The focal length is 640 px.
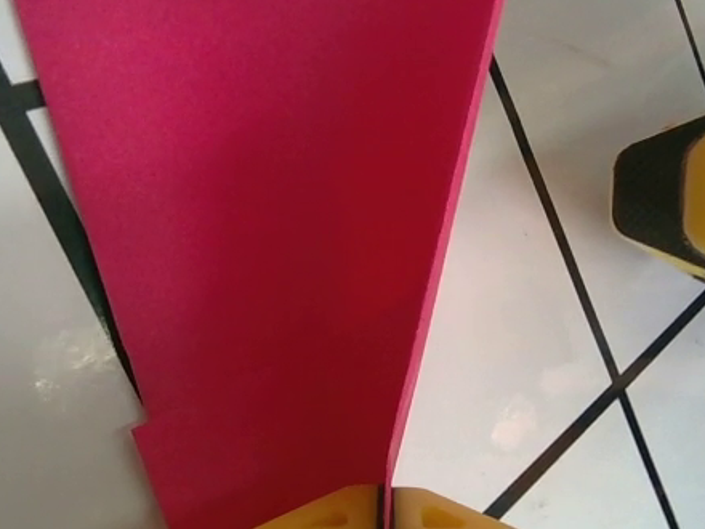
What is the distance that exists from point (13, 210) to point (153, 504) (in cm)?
4.5

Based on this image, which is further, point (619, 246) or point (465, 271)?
point (619, 246)

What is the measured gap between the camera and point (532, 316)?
141mm

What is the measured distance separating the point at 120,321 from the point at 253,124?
3.8 centimetres

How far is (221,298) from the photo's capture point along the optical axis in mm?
99

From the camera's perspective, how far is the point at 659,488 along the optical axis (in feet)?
0.517

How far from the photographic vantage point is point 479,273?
0.134 meters

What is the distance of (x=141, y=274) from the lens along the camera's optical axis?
95 mm

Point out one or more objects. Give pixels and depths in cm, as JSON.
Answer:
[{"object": "paper plane", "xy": [268, 173], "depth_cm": 10.5}]

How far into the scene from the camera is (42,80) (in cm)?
9.2

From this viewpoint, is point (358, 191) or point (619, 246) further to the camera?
point (619, 246)

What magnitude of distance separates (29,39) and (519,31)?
4.31 inches

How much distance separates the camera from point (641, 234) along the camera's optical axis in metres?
0.115

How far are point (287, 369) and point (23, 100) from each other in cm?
5.4

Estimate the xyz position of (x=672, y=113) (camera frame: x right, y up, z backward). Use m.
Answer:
(0.097, 0.046, -0.189)

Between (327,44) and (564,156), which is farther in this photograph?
(564,156)

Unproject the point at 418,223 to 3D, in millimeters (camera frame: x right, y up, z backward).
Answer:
(11, 7, -109)

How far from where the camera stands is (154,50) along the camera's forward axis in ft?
0.330
